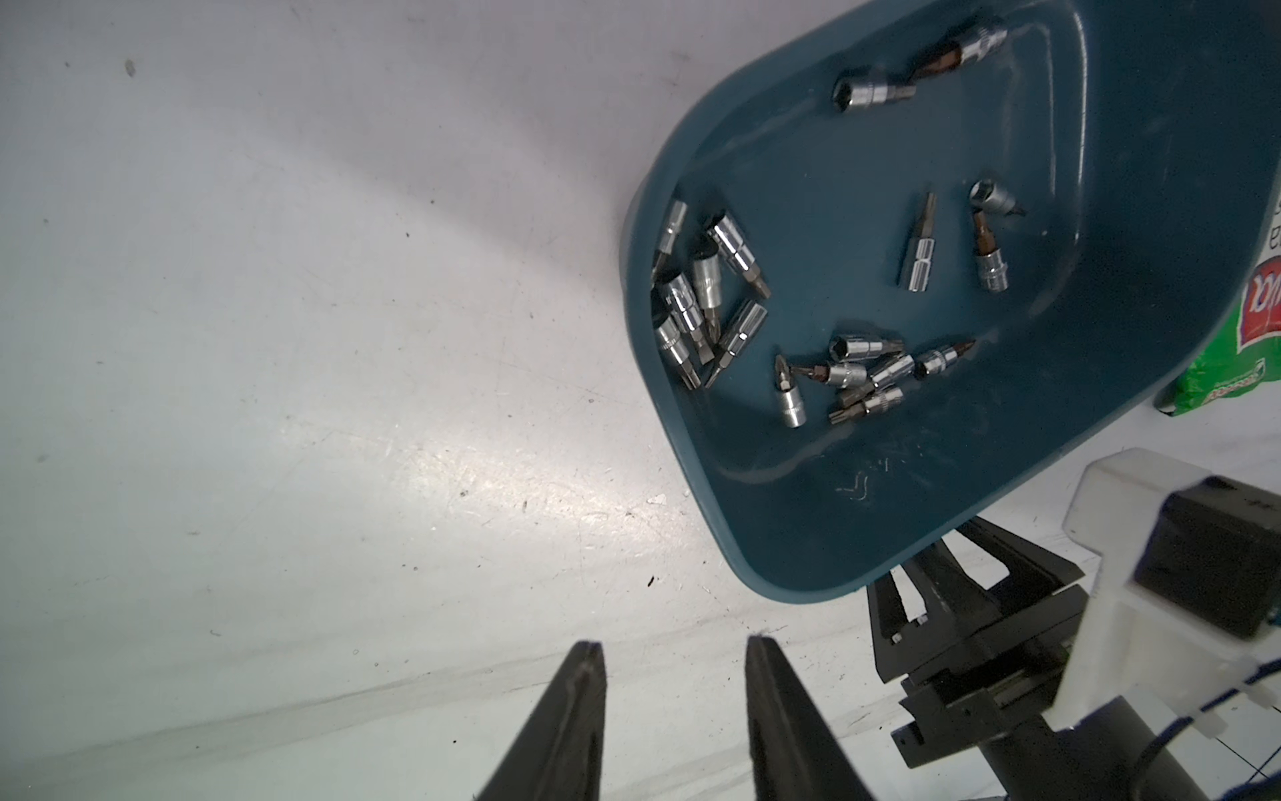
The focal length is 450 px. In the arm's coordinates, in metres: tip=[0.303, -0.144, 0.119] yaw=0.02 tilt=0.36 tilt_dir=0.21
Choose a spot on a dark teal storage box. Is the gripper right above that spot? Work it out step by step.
Dark teal storage box: pixel (1118, 112)
Spot straight below the gripper: (561, 432)
Offset right in the image: about 0.241 m
Offset up in the image: about 0.114 m
Image right, in the arm's axes = (cos(yaw), sin(yaw)) = (cos(0.02), sin(0.02)) = (1.000, 0.020)
Image up, in the arm's axes = (-sin(yaw), cos(yaw)) = (-0.020, 1.000)
Move = offset right * image right + offset up * image up = 0.241 * (1.000, 0.020) + 0.114 * (-0.020, 1.000) = (0.239, 0.119) m
Target = tip + move = (0.303, -0.144) + (0.239, 0.119) = (0.542, -0.025) m
Distance to move = sqrt(0.239^2 + 0.119^2) = 0.267 m
Lined up (within 0.02 m)? 0.267 >= 0.02, so no
